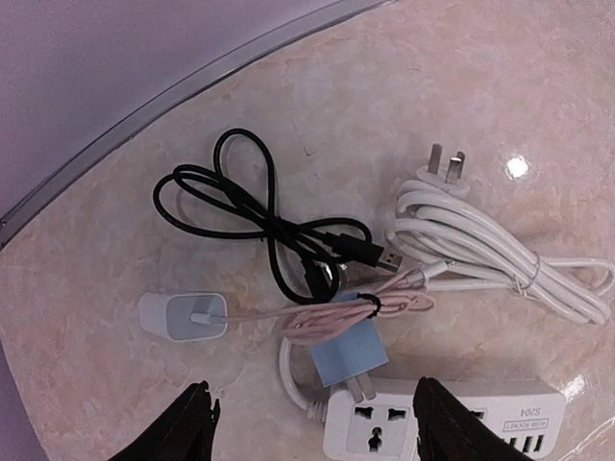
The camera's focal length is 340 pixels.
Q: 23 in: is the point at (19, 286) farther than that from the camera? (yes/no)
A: no
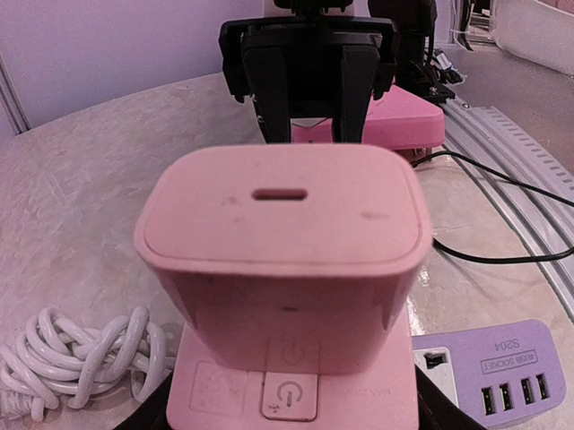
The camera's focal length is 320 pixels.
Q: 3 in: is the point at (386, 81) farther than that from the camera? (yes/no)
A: yes
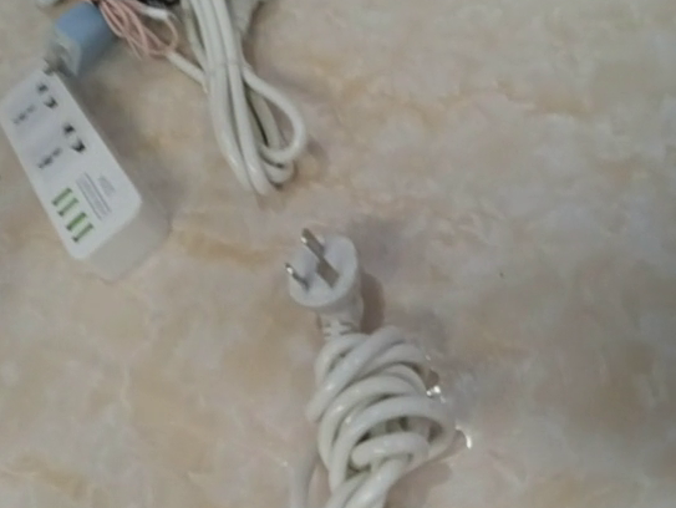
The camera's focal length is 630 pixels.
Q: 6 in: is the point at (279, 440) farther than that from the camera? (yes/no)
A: yes
